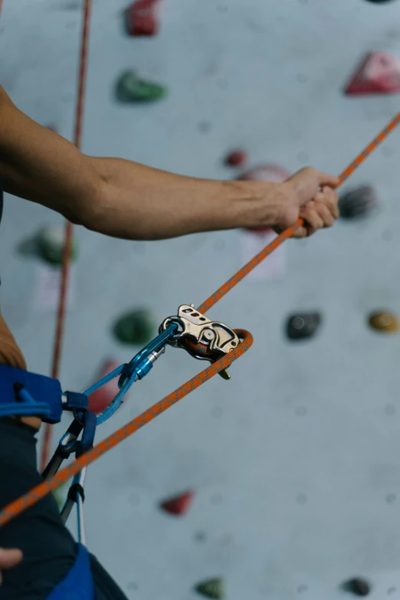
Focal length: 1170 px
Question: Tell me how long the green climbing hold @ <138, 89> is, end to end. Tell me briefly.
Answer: That's around 0.5 ft.

